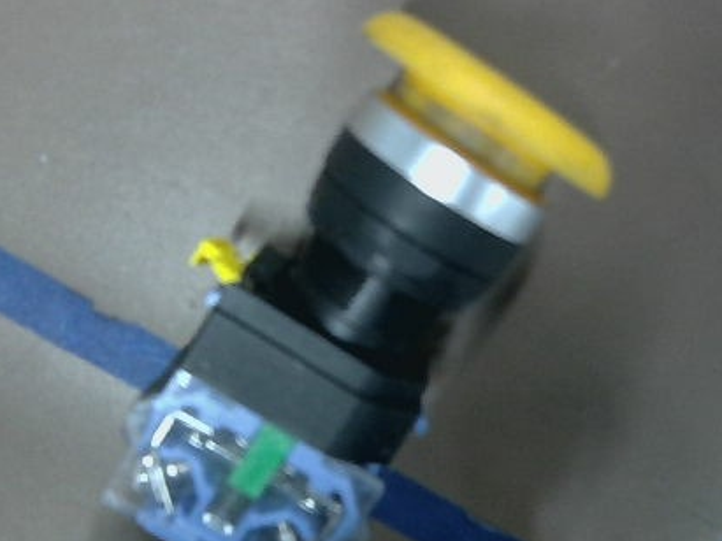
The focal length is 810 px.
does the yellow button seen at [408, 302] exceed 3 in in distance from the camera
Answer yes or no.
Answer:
yes
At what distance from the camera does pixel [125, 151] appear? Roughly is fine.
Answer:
Roughly 5 in.
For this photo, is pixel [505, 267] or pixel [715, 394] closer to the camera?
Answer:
Pixel [505, 267] is closer.
